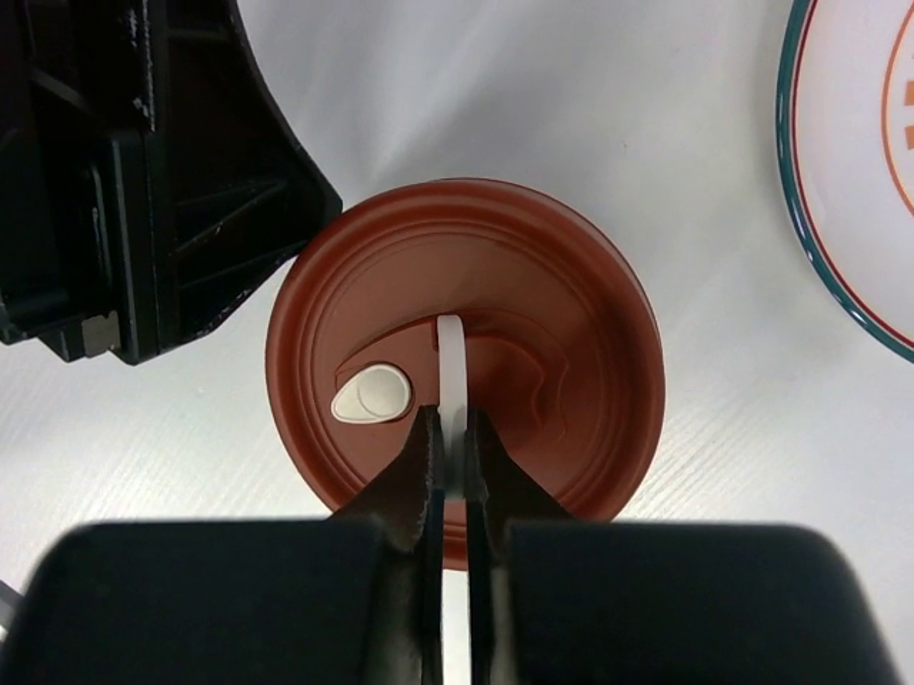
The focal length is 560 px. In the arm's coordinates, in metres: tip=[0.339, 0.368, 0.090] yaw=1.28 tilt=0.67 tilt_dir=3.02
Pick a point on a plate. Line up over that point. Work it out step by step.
Plate: at (846, 77)
Going straight down, the gripper lands at: (483, 357)
Gap right in the image ~ 0.116 m
Gap up in the image ~ 0.096 m
Image right, in the arm's axes = (cos(yaw), sin(yaw)) = (cos(1.28), sin(1.28)) = (0.287, 0.958)
Image up, in the arm's axes = (-sin(yaw), cos(yaw)) = (-0.958, 0.287)
Move = gap right * image right + gap up * image up = 0.116 * (0.287, 0.958) + 0.096 * (-0.958, 0.287) = (-0.059, 0.139) m
Target = tip + move = (0.339, 0.368) + (-0.059, 0.139) = (0.280, 0.507) m
Distance to move = sqrt((-0.059)**2 + 0.139**2) = 0.151 m
Lined up to begin with (within 0.02 m)? 0.151 >= 0.02, so no
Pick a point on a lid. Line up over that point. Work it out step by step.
Lid: at (550, 306)
Going straight down, the gripper lands at: (483, 357)
Gap right in the image ~ 0.023 m
Gap up in the image ~ 0.031 m
Image right, in the arm's axes = (cos(yaw), sin(yaw)) = (cos(1.28), sin(1.28)) = (0.287, 0.958)
Image up, in the arm's axes = (-sin(yaw), cos(yaw)) = (-0.958, 0.287)
Move = gap right * image right + gap up * image up = 0.023 * (0.287, 0.958) + 0.031 * (-0.958, 0.287) = (-0.023, 0.031) m
Target = tip + move = (0.339, 0.368) + (-0.023, 0.031) = (0.316, 0.399) m
Distance to move = sqrt((-0.023)**2 + 0.031**2) = 0.039 m
Lined up to begin with (within 0.02 m)? 0.039 >= 0.02, so no
